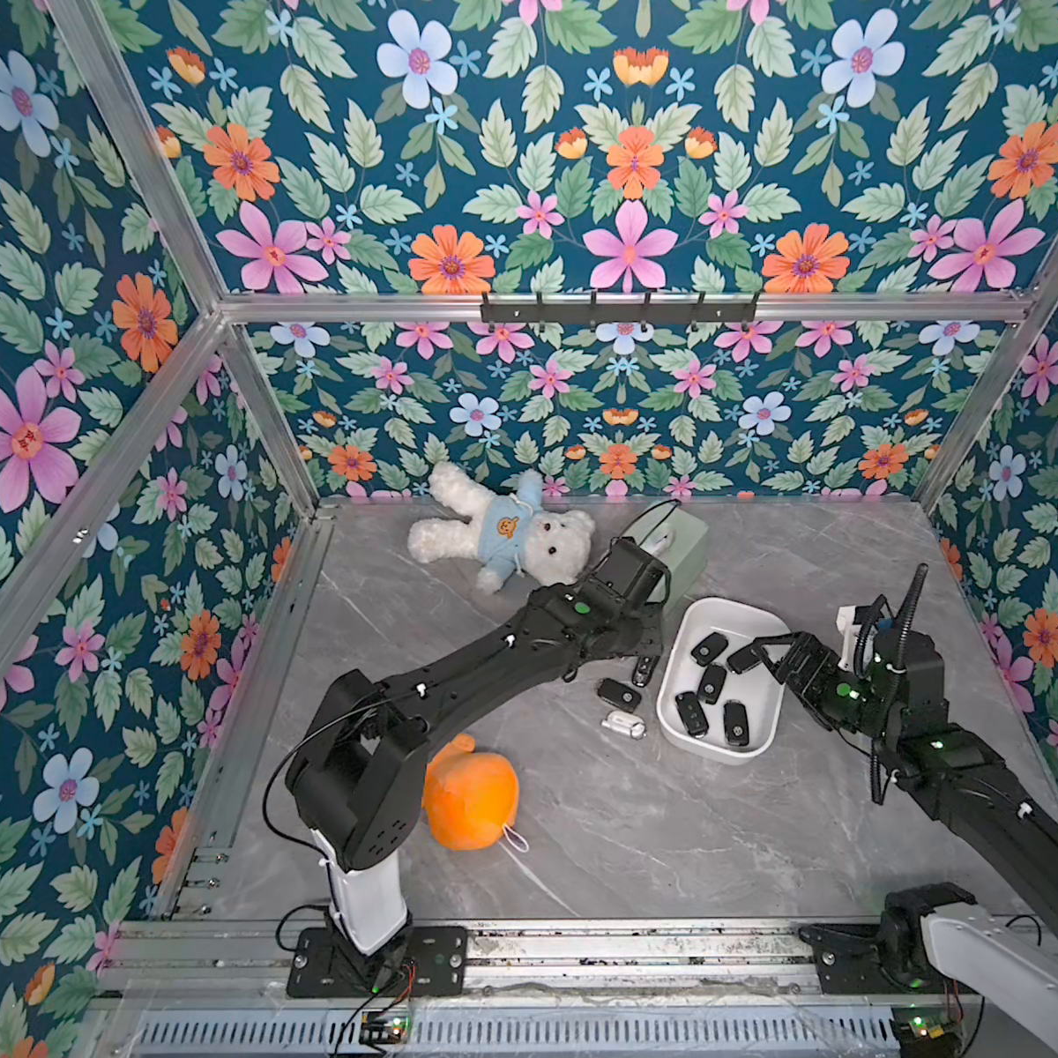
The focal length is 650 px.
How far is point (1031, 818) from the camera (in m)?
0.523
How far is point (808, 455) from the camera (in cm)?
119.3
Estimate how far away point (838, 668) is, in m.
0.748
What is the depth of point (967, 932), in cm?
60.3
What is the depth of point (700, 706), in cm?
94.7
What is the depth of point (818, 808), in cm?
87.1
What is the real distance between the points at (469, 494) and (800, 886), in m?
0.761
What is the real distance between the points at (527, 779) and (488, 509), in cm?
44.8
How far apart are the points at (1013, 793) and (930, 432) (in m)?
0.769
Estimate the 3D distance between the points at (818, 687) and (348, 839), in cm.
51.9
